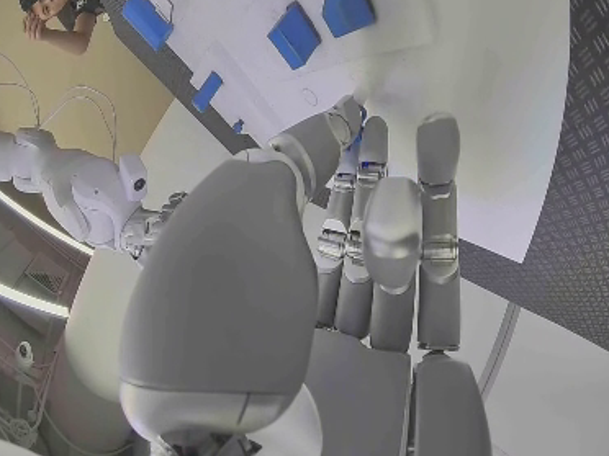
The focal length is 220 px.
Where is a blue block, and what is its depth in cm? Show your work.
Pixel: (293, 35)
Endpoints: (281, 17), (308, 54)
Span in pixels = √((308 − 281)² + (54 − 17)²) = 46 px
Actual span ≈ 2.0 cm
Distance from the camera = focal length × actual span ÷ span in pixels = 220 × 2.0 ÷ 46 = 9.6 cm
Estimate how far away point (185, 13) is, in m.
0.174
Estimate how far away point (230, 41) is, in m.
0.169
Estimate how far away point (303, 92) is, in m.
0.165
